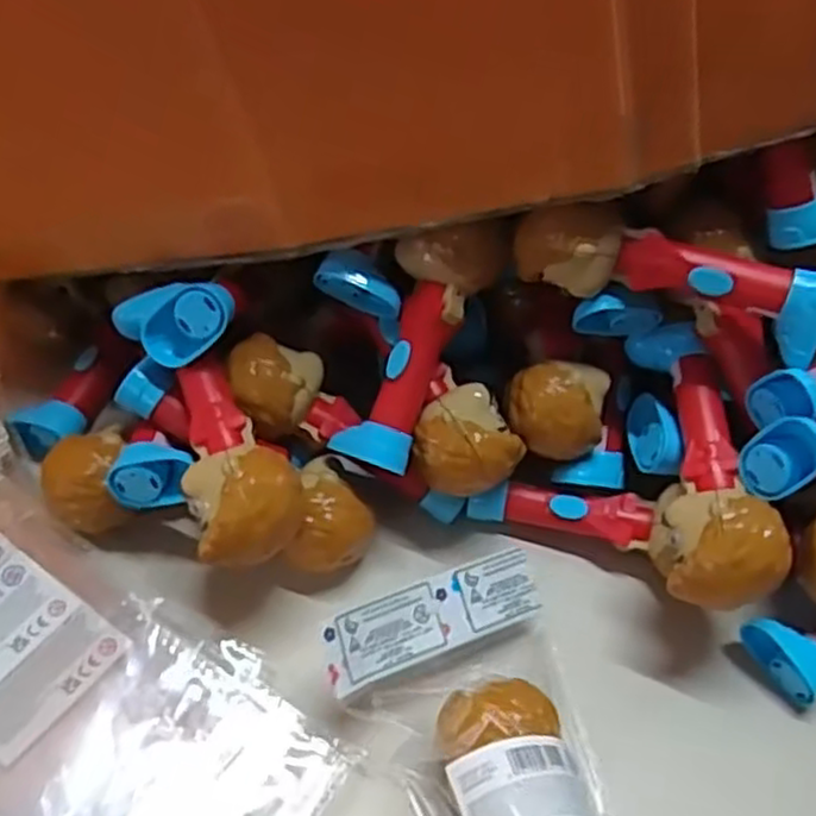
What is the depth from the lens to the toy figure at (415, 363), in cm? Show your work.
Edges: (466, 223), (350, 459)
True size across the line of sight ≈ 11.0 cm
Size in the image = sqrt((466 - 350)^2 + (459 - 223)^2) = 263 px
Focal length ≈ 840 px
Distance = focal length * true size / size in the image = 840 * 11.0 / 263 = 35.1 cm
